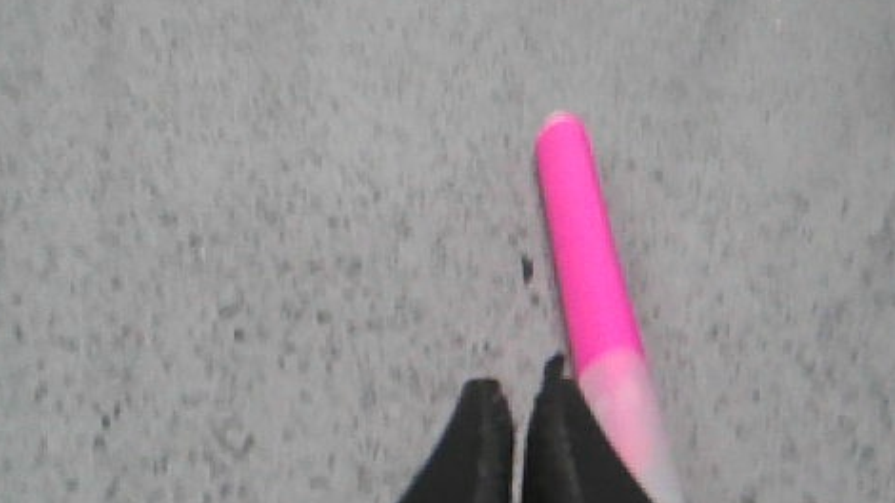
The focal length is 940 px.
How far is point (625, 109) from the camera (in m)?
0.308
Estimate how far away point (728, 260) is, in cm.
24.7
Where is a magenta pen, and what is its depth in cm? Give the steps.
Location: (602, 326)
Endpoints: (569, 330), (633, 314)
Apparent span = √((633 - 569)² + (330 - 314)²) = 66 px
Physical span ≈ 1.5 cm
Distance = focal length · physical span / apparent span = 940 · 1.5 / 66 = 21.4 cm
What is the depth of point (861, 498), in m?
0.187
